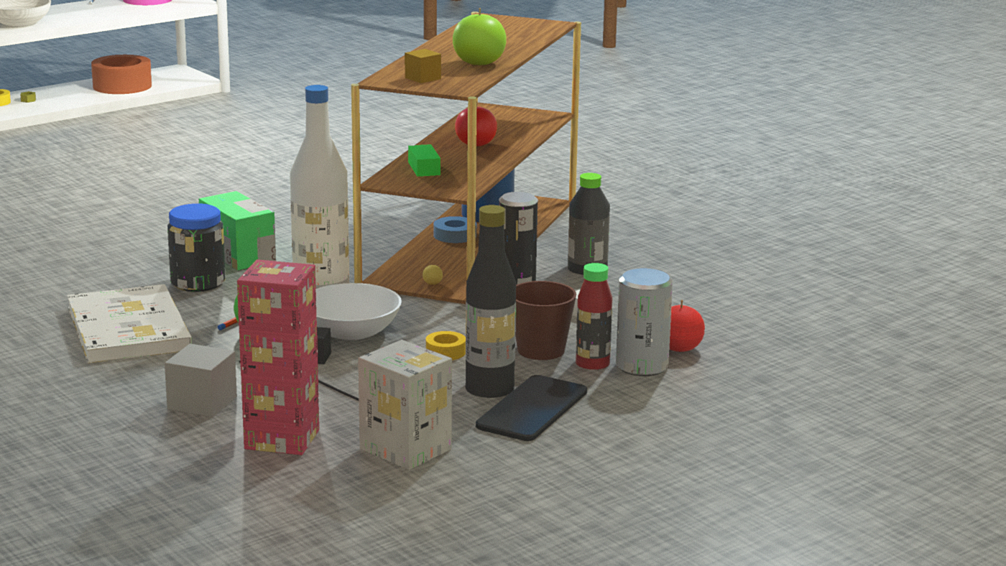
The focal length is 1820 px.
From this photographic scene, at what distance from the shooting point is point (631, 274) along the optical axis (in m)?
2.26

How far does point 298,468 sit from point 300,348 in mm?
135

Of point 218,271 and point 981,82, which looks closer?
point 218,271

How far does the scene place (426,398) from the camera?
2.02 meters

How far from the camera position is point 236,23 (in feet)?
13.03

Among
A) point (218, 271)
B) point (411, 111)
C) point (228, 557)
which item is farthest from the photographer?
point (411, 111)

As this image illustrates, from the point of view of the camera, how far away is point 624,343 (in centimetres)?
226.2

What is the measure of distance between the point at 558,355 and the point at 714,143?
0.98 m

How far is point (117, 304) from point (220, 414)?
1.114ft

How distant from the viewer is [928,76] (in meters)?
3.64

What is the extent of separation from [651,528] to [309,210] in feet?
2.38

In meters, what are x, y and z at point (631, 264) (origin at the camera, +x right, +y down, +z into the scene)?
(0.186, -0.026, 2.633)

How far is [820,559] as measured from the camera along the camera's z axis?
185.6cm

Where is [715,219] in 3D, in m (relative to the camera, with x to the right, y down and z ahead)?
(0.328, -0.098, 2.821)

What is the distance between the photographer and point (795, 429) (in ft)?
7.01

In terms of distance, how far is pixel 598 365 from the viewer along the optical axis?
228.6cm

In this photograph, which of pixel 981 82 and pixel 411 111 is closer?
pixel 411 111
